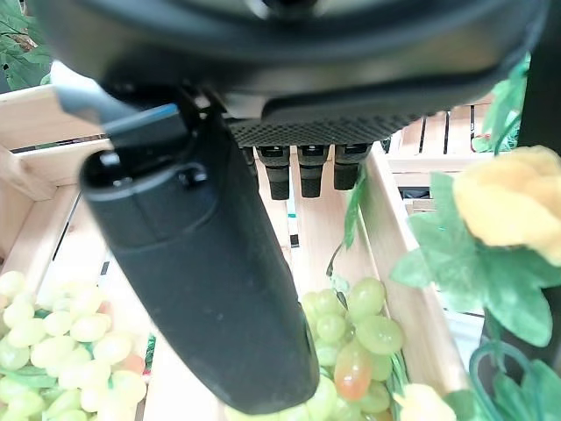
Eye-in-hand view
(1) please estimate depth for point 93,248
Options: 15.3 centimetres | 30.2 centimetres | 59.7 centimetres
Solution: 30.2 centimetres
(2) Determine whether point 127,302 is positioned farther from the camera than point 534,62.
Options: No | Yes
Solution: Yes
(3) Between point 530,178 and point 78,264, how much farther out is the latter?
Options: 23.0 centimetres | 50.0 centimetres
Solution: 23.0 centimetres
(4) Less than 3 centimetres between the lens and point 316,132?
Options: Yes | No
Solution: No
